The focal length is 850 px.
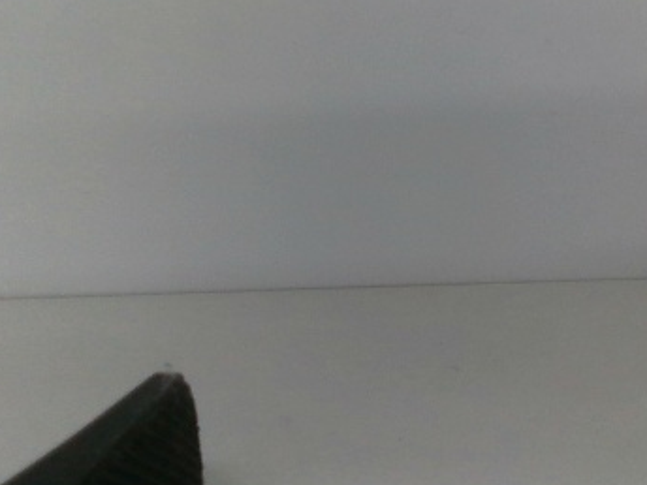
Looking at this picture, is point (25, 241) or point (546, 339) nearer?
point (546, 339)

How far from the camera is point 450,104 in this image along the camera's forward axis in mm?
611

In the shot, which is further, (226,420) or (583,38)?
(226,420)

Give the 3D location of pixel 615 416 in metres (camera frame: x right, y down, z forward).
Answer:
(0.207, 0.124, 0.592)

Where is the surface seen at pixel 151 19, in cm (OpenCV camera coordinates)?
(-11.9, -15.6, 60.5)

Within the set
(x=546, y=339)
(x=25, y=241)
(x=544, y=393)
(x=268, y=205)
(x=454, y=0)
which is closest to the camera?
(x=454, y=0)

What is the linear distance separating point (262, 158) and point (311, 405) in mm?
192

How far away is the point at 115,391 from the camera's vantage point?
679 mm

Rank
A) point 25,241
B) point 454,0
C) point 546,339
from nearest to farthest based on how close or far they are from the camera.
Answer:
point 454,0, point 546,339, point 25,241

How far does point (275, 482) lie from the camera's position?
0.598 meters

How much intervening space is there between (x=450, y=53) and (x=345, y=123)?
98 mm

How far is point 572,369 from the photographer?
630 millimetres

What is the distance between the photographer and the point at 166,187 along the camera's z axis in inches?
27.65

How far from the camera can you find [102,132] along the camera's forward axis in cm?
67.4

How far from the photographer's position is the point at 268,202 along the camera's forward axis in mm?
698

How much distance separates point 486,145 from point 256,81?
17.6cm

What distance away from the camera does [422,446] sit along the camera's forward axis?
23.54 inches

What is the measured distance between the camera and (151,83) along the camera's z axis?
0.638 metres

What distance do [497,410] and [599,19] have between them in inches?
11.20

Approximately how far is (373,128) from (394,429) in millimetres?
221

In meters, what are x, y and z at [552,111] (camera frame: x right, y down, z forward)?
(0.165, -0.095, 0.601)

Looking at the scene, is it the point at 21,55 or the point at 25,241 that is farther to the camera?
the point at 25,241

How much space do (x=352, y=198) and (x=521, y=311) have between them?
0.546 ft
